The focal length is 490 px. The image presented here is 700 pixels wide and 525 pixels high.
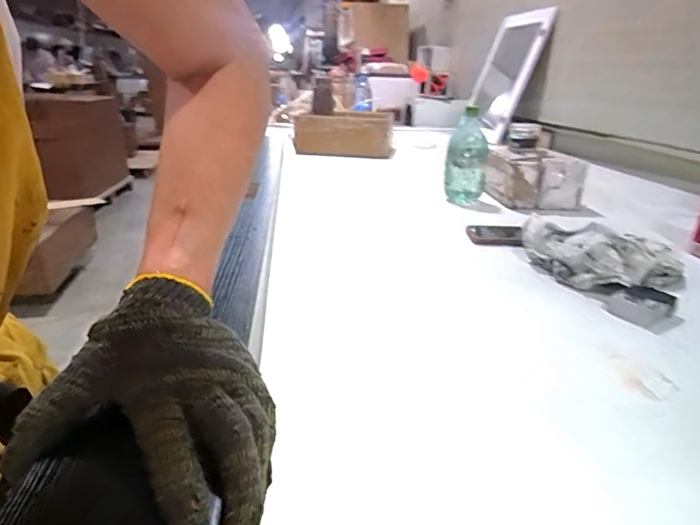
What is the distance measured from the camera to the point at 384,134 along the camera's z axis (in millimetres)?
1593

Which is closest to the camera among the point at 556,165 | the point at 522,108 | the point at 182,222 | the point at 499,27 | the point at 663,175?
the point at 182,222

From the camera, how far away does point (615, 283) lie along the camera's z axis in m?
0.62

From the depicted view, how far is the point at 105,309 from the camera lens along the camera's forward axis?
255.1cm

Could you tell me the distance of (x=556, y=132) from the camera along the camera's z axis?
1813 millimetres

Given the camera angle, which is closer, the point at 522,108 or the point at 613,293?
the point at 613,293

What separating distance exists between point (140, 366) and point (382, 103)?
2.67 m

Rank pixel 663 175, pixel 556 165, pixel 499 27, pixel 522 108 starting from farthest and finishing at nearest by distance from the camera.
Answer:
1. pixel 499 27
2. pixel 522 108
3. pixel 663 175
4. pixel 556 165

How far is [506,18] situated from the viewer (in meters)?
2.28

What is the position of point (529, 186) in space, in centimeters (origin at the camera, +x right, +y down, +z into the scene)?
(37.1, -15.8, 101.8)

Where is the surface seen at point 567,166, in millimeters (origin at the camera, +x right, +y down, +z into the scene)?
(455, -201, 1027)

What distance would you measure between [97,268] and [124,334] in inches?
100.90

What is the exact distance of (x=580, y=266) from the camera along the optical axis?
681 mm

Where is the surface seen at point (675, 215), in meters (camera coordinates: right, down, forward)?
(0.677, -0.097, 1.020)

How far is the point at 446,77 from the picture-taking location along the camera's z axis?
2.47 metres

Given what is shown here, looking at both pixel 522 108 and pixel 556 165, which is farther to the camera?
pixel 522 108

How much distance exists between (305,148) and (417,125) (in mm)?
917

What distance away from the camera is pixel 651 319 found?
0.56 meters

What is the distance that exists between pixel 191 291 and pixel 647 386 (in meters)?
0.42

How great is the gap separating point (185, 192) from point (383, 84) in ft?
8.59

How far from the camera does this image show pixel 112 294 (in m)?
2.58

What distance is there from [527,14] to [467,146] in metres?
1.33

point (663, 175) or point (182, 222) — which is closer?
point (182, 222)
